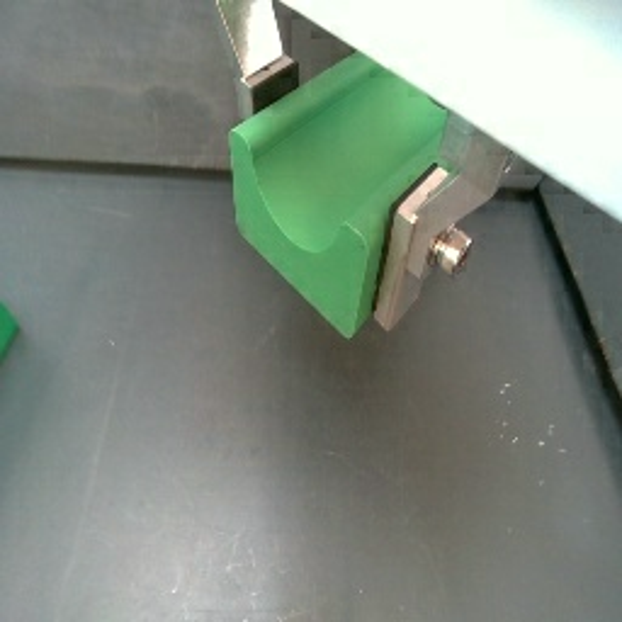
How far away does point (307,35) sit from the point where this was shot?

It's roughly 23.6 cm from the lens.

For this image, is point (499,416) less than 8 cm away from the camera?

No.

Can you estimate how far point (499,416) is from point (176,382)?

About 16.0 cm apart.

